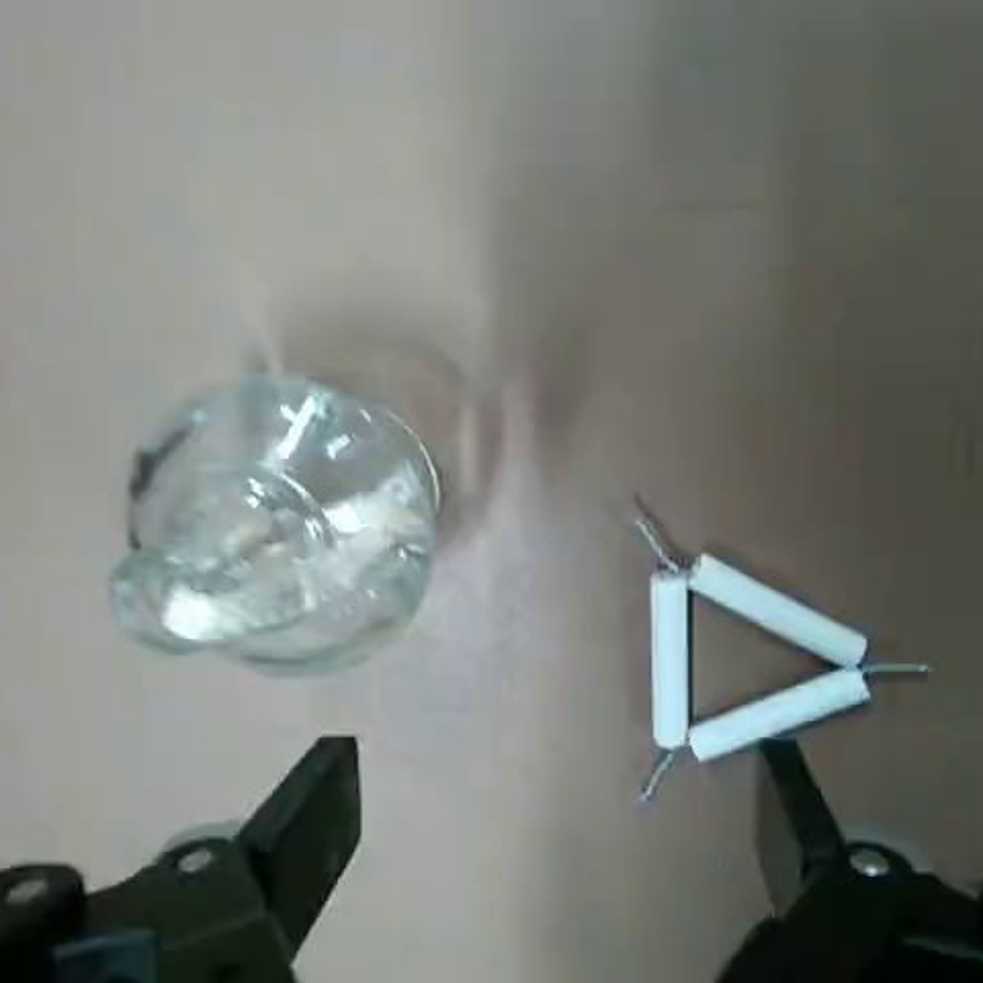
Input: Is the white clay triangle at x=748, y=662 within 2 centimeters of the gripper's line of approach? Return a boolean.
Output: False
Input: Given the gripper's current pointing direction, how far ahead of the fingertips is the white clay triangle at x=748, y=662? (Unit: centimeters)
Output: About 8.8 centimeters.
